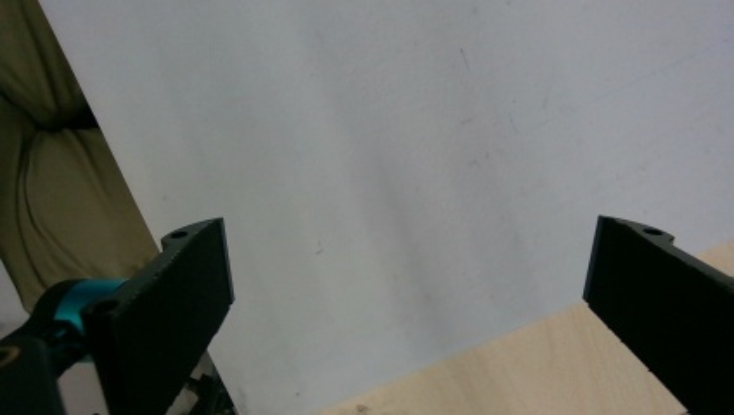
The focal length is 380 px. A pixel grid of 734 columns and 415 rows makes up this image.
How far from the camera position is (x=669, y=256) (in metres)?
0.073

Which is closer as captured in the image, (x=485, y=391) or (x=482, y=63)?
(x=482, y=63)

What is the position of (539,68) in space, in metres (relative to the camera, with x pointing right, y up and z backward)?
(0.113, 0.091, -0.244)

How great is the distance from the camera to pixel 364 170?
249 millimetres

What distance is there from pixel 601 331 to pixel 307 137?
248mm

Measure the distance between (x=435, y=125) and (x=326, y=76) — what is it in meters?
0.078

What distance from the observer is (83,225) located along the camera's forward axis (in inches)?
14.59

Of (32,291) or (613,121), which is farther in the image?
(32,291)

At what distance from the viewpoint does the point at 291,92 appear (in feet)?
0.803

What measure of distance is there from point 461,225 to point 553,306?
0.085m

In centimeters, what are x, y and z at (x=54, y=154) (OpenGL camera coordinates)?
(-32.1, 5.4, -38.4)

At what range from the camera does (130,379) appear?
2.42 inches

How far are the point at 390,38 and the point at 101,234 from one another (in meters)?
0.338

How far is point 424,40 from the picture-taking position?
0.797 ft

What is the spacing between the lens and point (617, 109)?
24.7 centimetres

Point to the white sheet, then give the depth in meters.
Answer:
[388,156], 0.248 meters

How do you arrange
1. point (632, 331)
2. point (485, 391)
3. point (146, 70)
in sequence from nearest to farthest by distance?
point (632, 331), point (146, 70), point (485, 391)

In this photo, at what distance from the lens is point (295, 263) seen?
25.3cm
